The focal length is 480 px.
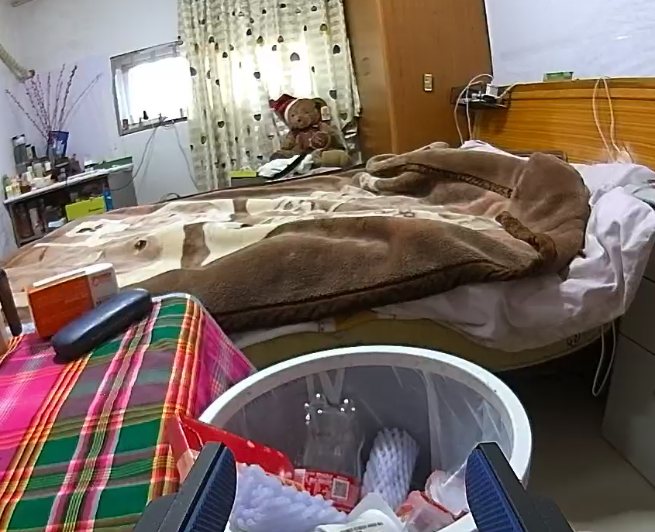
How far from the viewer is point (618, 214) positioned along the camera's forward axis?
2.271ft

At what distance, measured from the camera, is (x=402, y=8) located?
6.642ft

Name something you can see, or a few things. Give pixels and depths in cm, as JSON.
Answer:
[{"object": "white-rimmed trash bin", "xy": [504, 409], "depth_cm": 31.2}]

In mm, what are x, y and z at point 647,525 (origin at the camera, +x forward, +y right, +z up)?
(649, 607, -466)

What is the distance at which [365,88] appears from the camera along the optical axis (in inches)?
99.92

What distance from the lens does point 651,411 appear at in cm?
74.6

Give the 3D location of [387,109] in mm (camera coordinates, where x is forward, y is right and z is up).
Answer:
(2218, 283, 764)

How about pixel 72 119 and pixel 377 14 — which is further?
pixel 72 119

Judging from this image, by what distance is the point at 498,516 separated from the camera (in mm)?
86

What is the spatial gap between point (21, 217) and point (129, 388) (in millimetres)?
2597

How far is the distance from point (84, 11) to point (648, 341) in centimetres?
331.4

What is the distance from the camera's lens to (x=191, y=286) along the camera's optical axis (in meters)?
0.810

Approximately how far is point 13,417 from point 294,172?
2.343 metres

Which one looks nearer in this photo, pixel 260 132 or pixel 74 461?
pixel 74 461

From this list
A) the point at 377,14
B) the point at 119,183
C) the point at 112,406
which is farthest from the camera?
the point at 119,183

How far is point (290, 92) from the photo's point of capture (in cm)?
279.5

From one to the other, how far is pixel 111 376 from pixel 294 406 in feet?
0.624

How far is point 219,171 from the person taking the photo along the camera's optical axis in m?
2.836
